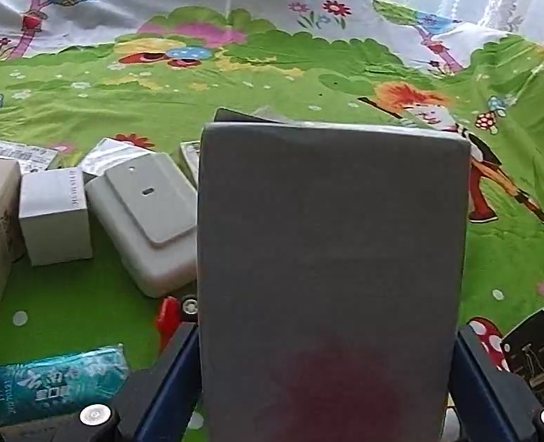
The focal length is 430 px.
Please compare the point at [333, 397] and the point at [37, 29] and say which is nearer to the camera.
The point at [333, 397].

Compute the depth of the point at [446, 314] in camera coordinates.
About 96 mm.

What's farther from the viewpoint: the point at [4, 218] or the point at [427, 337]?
The point at [4, 218].

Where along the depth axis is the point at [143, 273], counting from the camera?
About 226 mm.

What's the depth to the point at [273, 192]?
About 89 mm.

